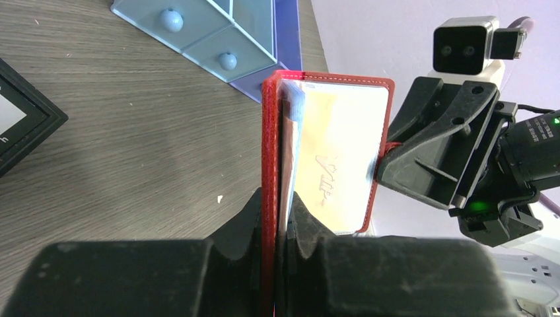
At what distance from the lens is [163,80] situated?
0.278 metres

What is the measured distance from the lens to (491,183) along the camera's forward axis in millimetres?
285

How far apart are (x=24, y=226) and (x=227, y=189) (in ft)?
0.611

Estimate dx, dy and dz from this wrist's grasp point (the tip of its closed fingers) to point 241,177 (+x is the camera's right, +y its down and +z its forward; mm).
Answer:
(-45, 4, 205)

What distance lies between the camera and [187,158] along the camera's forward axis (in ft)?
0.941

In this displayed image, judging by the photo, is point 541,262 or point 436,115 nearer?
point 436,115

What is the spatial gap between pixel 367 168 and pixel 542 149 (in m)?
0.186

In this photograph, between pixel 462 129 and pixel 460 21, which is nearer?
pixel 462 129

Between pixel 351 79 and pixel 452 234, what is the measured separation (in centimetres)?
74.2

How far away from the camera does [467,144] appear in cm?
20.6

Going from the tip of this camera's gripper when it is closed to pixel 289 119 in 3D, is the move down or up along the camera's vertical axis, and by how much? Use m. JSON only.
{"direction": "up", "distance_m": 0.030}

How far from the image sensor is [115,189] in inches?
8.65

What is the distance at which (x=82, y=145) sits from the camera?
20.4cm

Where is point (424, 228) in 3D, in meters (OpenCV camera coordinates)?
(0.386, 0.185, 0.759)

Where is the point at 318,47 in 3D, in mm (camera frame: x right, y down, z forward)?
(96, -279, 709)

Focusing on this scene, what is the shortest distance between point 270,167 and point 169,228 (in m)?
0.204

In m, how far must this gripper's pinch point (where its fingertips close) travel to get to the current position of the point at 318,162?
0.034

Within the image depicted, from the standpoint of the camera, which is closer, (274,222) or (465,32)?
(274,222)

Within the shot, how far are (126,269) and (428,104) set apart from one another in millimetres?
237

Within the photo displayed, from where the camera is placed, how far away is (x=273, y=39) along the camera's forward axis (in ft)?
1.093

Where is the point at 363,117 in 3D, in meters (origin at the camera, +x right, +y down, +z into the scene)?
(0.048, -0.024, 0.165)

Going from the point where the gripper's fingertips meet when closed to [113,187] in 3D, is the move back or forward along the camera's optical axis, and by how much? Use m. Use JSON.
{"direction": "forward", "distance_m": 0.069}

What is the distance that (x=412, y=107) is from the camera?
0.223 m

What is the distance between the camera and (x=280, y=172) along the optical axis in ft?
0.287

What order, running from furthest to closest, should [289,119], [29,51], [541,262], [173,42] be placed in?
[541,262] > [173,42] > [29,51] > [289,119]

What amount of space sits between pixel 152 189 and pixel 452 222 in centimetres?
74.2

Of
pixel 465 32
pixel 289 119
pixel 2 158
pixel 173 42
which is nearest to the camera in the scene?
pixel 289 119
